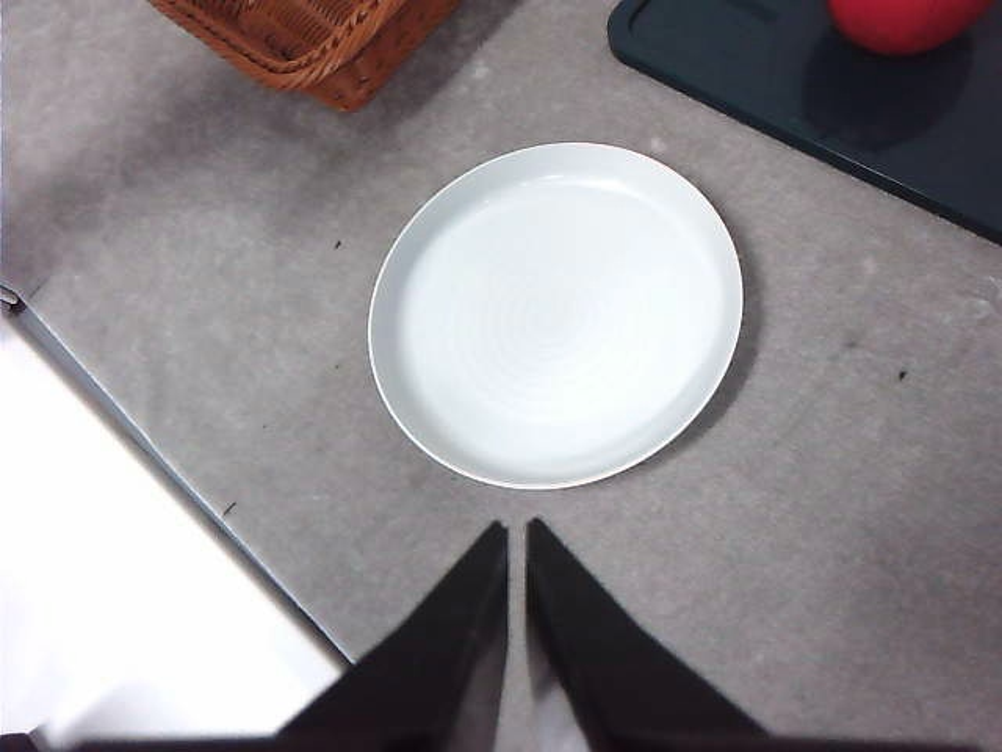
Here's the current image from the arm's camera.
[request] Could a parallel gripper set to 100 mm close around the white plate?
(A) No (B) Yes
[reply] (A) No
[request] What's the distance to the white plate from the camera position?
(A) 1534 mm (B) 359 mm (C) 945 mm (D) 582 mm
[reply] (B) 359 mm
[request] Taking depth into account, what's the distance between the white plate @ 555,314 and the wicker basket @ 335,50?
(A) 543 mm (B) 318 mm (C) 186 mm
[reply] (C) 186 mm
[request] How far off is the wicker basket from whoever took this picture?
(A) 382 mm (B) 820 mm (C) 178 mm (D) 83 mm
[reply] (A) 382 mm
